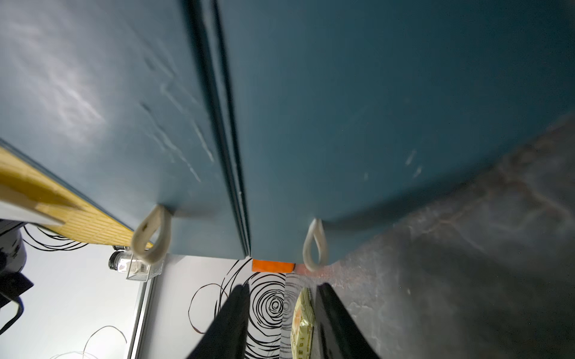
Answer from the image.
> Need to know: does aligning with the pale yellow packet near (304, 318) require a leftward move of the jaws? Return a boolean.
false
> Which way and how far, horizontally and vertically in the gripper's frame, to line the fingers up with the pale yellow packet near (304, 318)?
right by 0.024 m, then down by 0.143 m
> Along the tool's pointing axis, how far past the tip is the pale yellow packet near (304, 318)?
0.074 m
